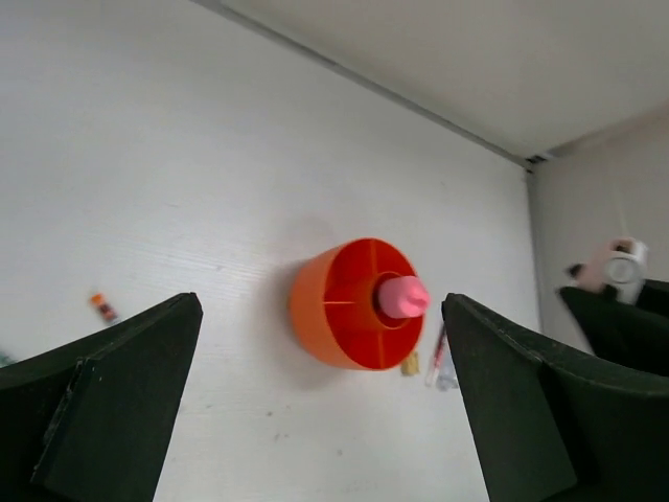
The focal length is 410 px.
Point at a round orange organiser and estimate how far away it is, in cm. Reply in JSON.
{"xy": [342, 323], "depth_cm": 46.2}
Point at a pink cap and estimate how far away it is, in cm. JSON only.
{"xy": [402, 295], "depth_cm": 39.9}
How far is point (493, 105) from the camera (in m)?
0.726
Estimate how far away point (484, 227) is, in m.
0.759
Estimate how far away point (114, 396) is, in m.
0.094
